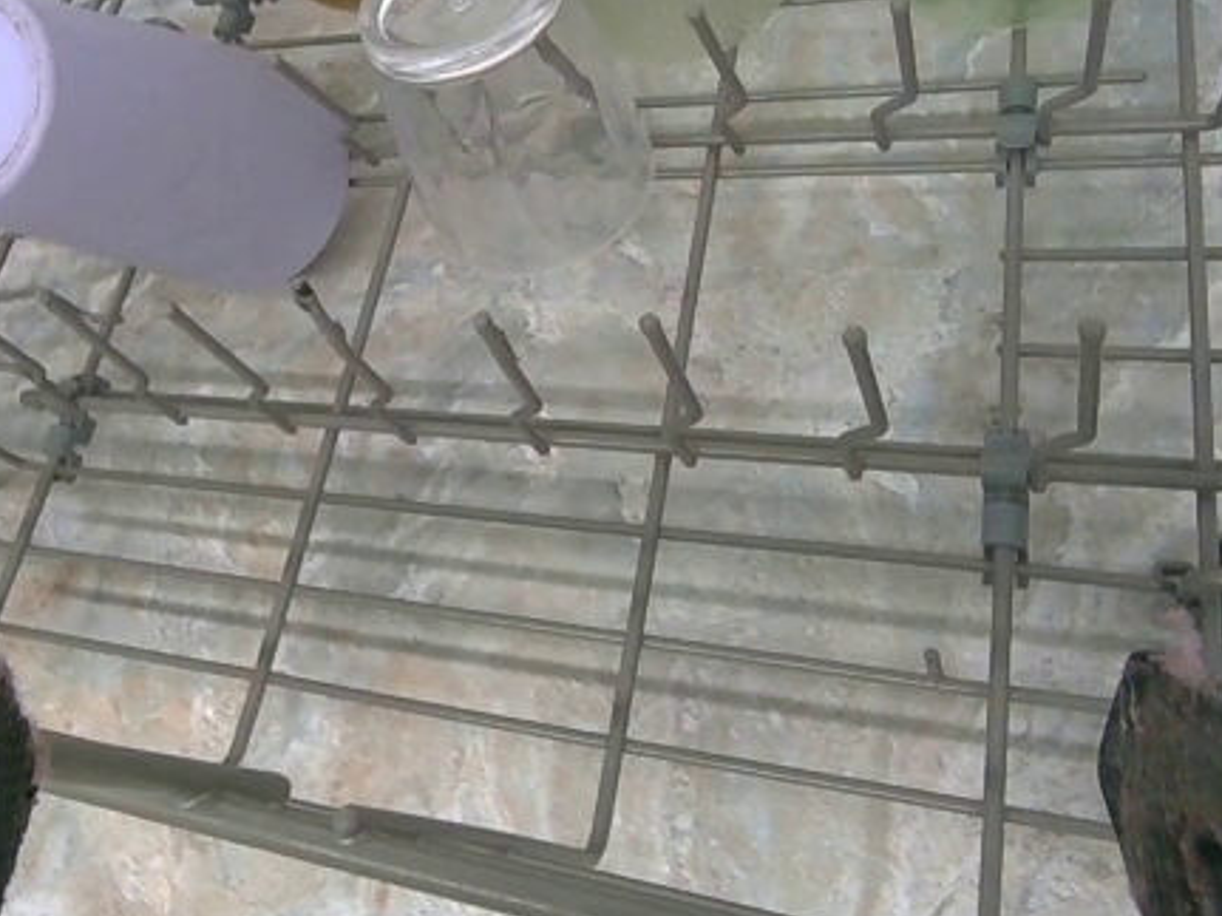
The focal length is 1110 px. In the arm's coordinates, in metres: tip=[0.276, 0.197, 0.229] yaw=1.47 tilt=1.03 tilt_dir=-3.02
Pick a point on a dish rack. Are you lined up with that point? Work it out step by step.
Dish rack: pixel (426, 579)
Where the gripper would land if lowered straight down: (865, 880)
Error right in the picture ≈ -0.123 m
Error up in the picture ≈ 0.088 m
Picture right, in the arm's axes = (cos(yaw), sin(yaw)) = (cos(1.47), sin(1.47)) = (0.101, 0.995)
Picture up, in the arm's axes = (-sin(yaw), cos(yaw)) = (-0.995, 0.101)
Move = error right × picture right + error up × picture up = -0.123 × (0.101, 0.995) + 0.088 × (-0.995, 0.101) = (-0.100, -0.113) m
Target = tip + move = (0.276, 0.197) + (-0.100, -0.113) = (0.176, 0.084) m
Length of the move = √((-0.100)² + (-0.113)²) = 0.151 m
Lined up (within 0.02 m)? 0.151 ≥ 0.02, so no
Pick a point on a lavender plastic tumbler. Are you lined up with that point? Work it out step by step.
Lavender plastic tumbler: pixel (137, 143)
Where the gripper would land if lowered straight down: (865, 880)
Error right in the picture ≈ -0.156 m
Error up in the picture ≈ 0.176 m
Picture right, in the arm's axes = (cos(yaw), sin(yaw)) = (cos(1.47), sin(1.47)) = (0.101, 0.995)
Picture up, in the arm's axes = (-sin(yaw), cos(yaw)) = (-0.995, 0.101)
Move = error right × picture right + error up × picture up = -0.156 × (0.101, 0.995) + 0.176 × (-0.995, 0.101) = (-0.191, -0.137) m
Target = tip + move = (0.276, 0.197) + (-0.191, -0.137) = (0.085, 0.060) m
Length of the move = √((-0.191)² + (-0.137)²) = 0.235 m
Lined up (within 0.02 m)? 0.235 ≥ 0.02, so no
